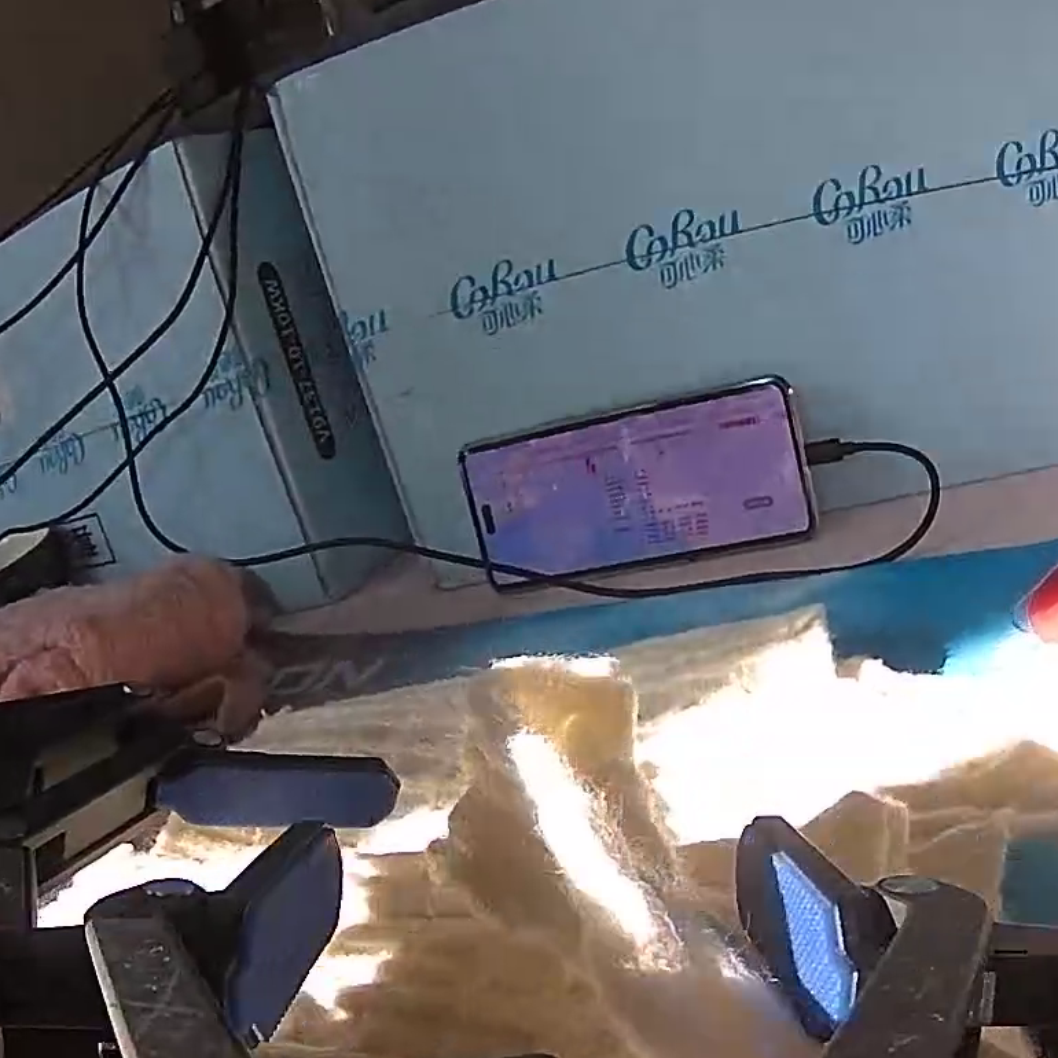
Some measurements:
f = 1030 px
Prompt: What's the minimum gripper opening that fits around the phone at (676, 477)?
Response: 6.8 cm

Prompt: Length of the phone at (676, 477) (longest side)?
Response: 15.5 cm

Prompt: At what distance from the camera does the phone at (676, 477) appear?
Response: 44.5 cm

